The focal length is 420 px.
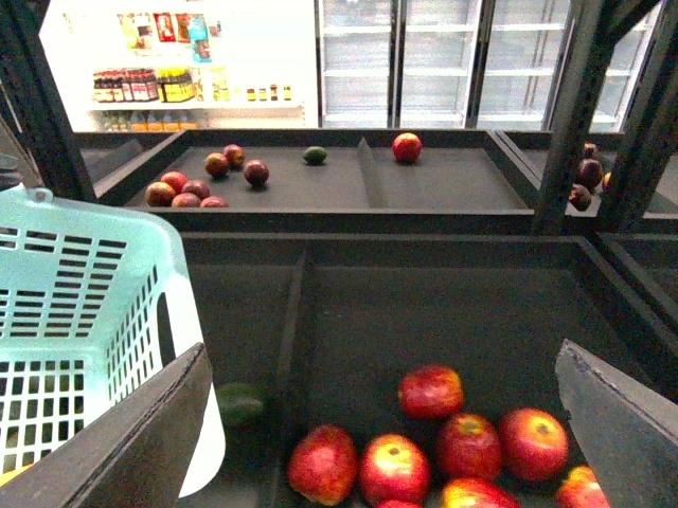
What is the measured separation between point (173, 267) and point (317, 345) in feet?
1.233

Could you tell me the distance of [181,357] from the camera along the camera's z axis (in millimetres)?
90

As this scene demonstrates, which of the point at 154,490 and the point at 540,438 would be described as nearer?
the point at 154,490

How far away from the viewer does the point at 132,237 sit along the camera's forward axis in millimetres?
422

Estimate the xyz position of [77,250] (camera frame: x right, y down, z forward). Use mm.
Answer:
(-262, -9, 419)

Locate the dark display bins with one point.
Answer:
(445, 307)

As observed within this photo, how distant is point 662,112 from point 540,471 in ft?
2.219

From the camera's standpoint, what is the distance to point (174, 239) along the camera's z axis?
0.406 m

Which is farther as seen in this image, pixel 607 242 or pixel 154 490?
pixel 607 242

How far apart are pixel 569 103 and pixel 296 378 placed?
26.65 inches

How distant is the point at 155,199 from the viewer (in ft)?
3.466

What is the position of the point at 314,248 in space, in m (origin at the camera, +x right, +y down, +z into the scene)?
(-0.052, -0.023, 0.871)

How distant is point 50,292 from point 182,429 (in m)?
0.434

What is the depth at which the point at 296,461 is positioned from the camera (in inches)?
19.32

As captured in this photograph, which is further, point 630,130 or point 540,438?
point 630,130

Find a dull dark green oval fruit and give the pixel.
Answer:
(242, 402)

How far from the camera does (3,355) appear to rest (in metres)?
0.434

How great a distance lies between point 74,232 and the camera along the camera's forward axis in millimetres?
398

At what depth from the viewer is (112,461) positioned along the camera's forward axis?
0.214ft
